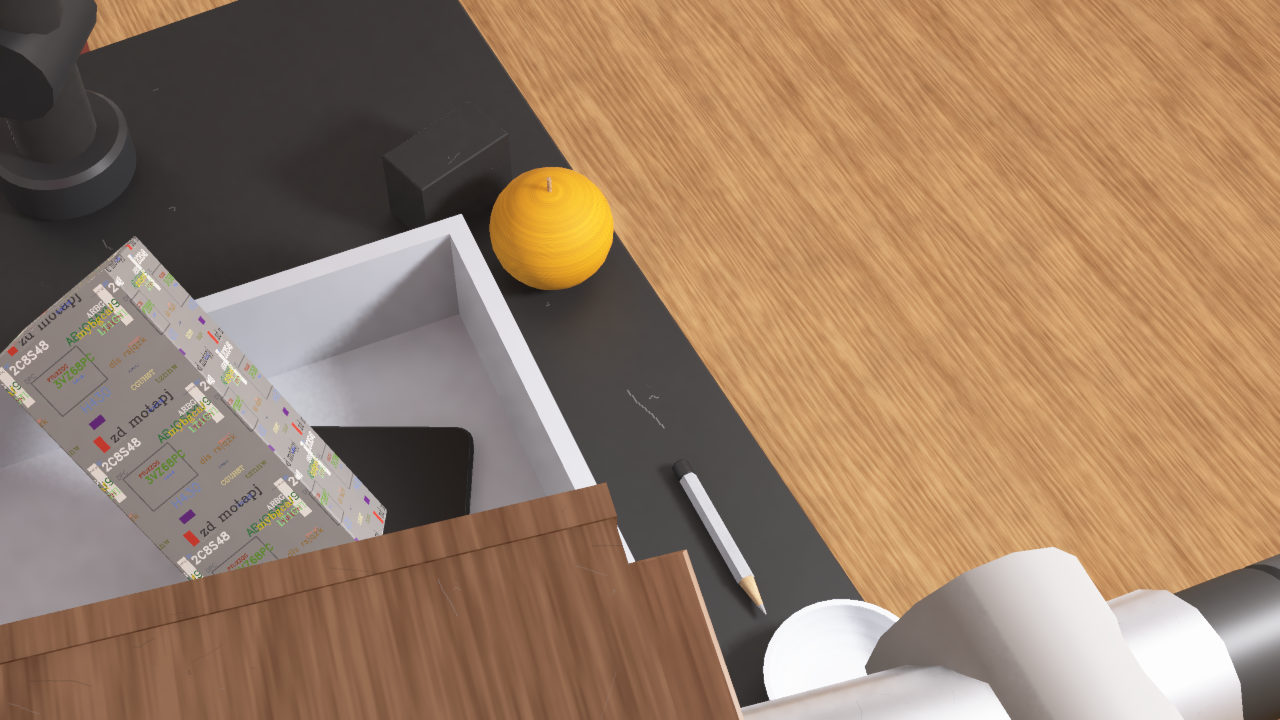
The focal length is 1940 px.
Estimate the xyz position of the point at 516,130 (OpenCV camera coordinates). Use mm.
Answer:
(-77, -143, 1211)

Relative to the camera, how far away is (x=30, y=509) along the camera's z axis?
41.07 inches

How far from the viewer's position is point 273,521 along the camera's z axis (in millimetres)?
923

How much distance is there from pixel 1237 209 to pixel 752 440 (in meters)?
1.50

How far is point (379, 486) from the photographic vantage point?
1042 mm

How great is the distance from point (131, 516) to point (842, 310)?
1.47 m

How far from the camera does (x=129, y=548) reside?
3.376ft

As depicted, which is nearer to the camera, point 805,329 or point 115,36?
point 805,329

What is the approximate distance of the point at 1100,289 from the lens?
2.32 metres

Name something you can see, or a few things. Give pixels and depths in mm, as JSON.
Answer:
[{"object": "box", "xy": [181, 424], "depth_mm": 907}]

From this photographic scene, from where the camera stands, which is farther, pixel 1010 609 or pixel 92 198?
pixel 92 198

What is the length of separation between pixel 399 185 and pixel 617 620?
841 millimetres

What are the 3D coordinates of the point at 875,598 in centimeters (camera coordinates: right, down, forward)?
(25.1, 25.4, 207.0)

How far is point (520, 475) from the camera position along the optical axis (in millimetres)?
1056

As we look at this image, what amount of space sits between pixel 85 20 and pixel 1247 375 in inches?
60.70

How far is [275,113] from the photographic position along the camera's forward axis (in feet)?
4.00

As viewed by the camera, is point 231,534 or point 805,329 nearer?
point 231,534

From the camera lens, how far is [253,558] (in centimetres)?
92.7
